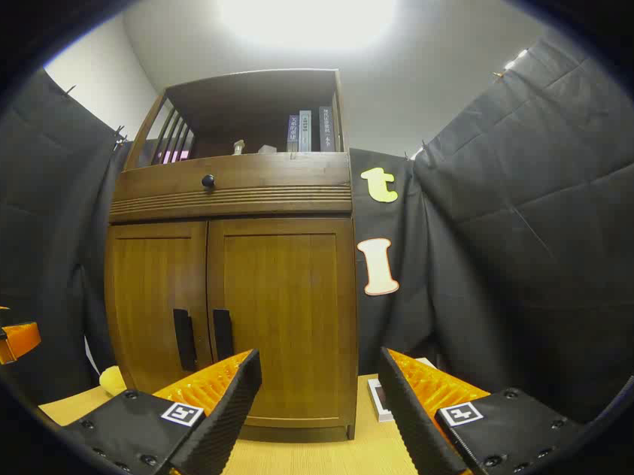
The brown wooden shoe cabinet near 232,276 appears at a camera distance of 40.5cm.
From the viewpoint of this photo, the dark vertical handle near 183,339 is 34.6cm away.
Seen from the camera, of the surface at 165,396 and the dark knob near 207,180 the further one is the dark knob near 207,180.
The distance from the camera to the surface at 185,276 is 39.9cm.
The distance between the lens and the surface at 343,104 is 54.6cm.
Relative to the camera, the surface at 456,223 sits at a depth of 94.5cm.
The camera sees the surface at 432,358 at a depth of 100.1cm.
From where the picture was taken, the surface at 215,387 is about 8.7cm away.
